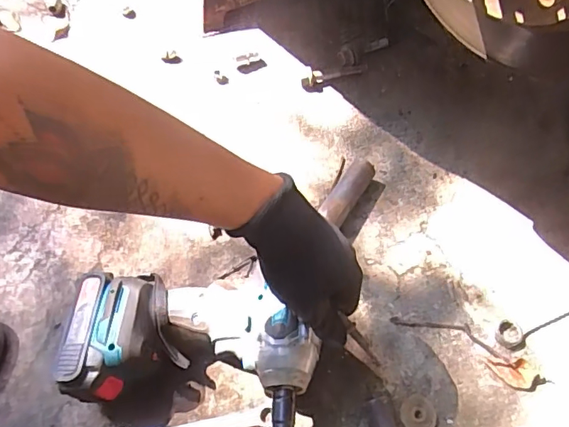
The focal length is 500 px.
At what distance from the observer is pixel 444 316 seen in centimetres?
54.3

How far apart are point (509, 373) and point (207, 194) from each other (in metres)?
0.383

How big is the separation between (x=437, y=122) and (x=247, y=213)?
445 mm

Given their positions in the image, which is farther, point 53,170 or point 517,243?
point 517,243

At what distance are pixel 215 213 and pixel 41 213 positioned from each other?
0.395 m

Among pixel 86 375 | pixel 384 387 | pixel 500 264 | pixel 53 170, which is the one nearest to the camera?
pixel 53 170

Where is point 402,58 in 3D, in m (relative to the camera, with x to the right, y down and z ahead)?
(0.177, -0.233, 0.740)

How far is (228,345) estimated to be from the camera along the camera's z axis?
466mm

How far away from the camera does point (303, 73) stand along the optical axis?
72.2 centimetres

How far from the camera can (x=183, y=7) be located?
2.721 ft

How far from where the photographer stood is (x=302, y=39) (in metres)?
0.791

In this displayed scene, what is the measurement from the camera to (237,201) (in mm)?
319

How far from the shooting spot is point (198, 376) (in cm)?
52.4

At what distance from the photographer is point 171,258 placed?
59.8 centimetres

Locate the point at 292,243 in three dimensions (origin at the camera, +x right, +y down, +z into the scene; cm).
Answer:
(0.5, 2.0, 34.3)

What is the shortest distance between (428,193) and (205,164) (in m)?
0.392

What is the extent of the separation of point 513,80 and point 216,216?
1.771ft

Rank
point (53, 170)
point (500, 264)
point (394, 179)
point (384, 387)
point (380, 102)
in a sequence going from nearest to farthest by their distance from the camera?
point (53, 170)
point (384, 387)
point (500, 264)
point (394, 179)
point (380, 102)

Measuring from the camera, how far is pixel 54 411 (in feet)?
1.674

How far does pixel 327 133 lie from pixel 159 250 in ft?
0.882

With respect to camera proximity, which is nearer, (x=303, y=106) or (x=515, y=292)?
(x=515, y=292)

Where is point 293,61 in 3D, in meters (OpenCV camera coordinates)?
(0.014, -0.228, 0.747)

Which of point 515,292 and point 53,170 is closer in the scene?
point 53,170
